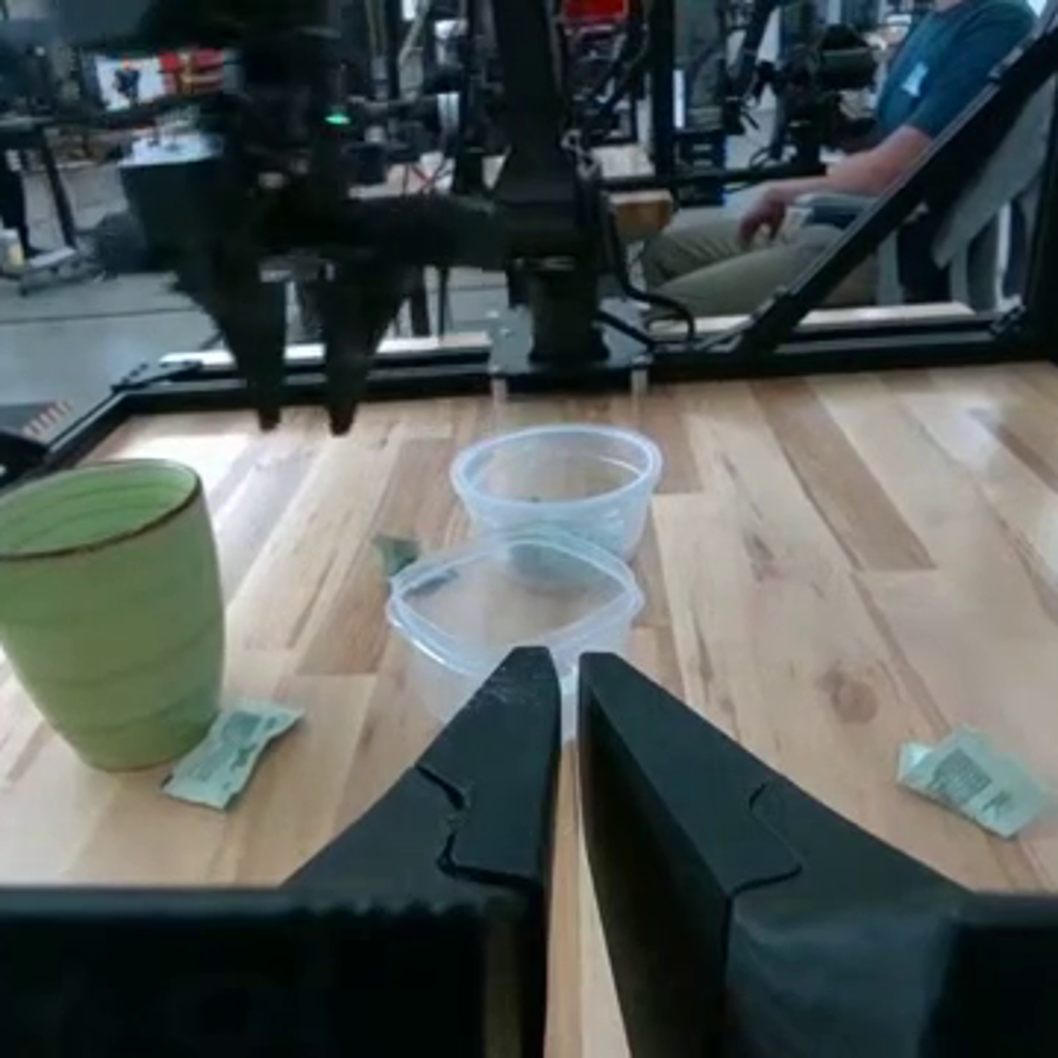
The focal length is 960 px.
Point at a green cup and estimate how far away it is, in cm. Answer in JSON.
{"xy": [92, 562], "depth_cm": 33.8}
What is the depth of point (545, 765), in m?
0.08
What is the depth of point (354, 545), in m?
0.56
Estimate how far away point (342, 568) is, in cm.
53.1
